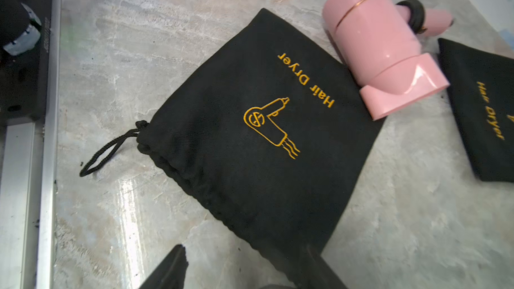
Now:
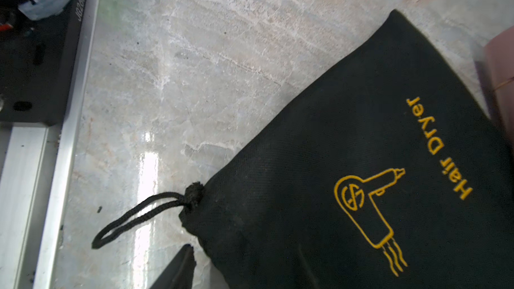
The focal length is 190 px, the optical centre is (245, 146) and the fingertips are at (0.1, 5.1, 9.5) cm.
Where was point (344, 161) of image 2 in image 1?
[246, 99]
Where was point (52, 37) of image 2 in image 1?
[29, 63]
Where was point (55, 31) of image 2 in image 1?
[31, 60]
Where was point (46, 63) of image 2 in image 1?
[27, 80]
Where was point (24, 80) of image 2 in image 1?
[13, 93]
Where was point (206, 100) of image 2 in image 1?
[147, 84]
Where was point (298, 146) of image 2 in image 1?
[210, 96]
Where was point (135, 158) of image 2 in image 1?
[102, 128]
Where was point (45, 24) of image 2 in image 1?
[23, 56]
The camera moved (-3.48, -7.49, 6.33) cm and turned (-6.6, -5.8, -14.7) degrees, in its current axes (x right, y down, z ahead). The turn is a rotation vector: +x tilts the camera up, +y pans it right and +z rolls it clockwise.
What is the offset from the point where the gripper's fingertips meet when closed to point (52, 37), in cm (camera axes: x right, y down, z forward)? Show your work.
Match in image 1: (29, 63)
Lens distortion: small
Corrected for the turn = (29, 63) rotated by (6.6, 5.8, 14.7) degrees = (84, -4)
Parallax in y = -4 - 37 = -41 px
Pixels from centre = -4 - 146 = -150 px
Depth = (focal length * move down - pixels from centre * move ahead) / parallax = (190 * (-7.49) - (-150) * 6.33) / (-41) = (-1423.1 - (-949.5)) / (-41) = -473.6 / (-41) = 11.6 cm
Right of the camera ~ -11.8 cm
Down from the camera ~ -6.3 cm
From the fingertips = (right, down, depth) - fingertips = (-11.8, -6.3, 11.6) - (0.1, 5.1, 9.5) = (-11.9, -11.4, 2.1) cm
Between the fingers? no
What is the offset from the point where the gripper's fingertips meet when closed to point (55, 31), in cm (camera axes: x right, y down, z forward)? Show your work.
Match in image 1: (31, 60)
Lens distortion: small
Corrected for the turn = (31, 60) rotated by (6.6, 5.8, 14.7) degrees = (86, -7)
Parallax in y = -7 - 31 = -38 px
Pixels from centre = -7 - 146 = -153 px
Depth = (focal length * move down - pixels from centre * move ahead) / parallax = (190 * (-7.49) - (-153) * 6.33) / (-38) = (-1423.1 - (-968.49)) / (-38) = -454.61 / (-38) = 12.0 cm
Right of the camera ~ -12.0 cm
Down from the camera ~ -6.9 cm
From the fingertips = (right, down, depth) - fingertips = (-12.0, -6.9, 12.0) - (0.1, 5.1, 9.5) = (-12.1, -12.0, 2.5) cm
Between the fingers? no
